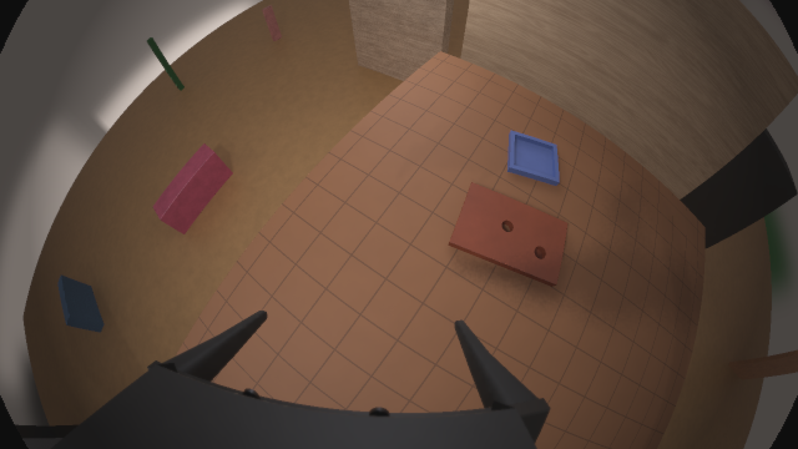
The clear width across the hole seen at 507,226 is 2 centimeters.
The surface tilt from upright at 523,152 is 90°.
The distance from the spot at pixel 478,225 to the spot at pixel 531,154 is 18 centimeters.
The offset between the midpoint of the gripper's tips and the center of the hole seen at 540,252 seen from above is 23 centimeters.
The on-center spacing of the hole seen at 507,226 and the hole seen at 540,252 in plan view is 6 centimeters.
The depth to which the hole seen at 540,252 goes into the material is 1 centimeter.
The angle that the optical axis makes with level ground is 67°.
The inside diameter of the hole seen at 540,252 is 2 centimeters.
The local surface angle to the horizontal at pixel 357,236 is 0°.
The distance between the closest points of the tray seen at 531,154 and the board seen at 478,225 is 5 centimeters.
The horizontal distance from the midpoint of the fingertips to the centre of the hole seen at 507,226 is 21 centimeters.
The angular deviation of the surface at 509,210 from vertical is 90°.
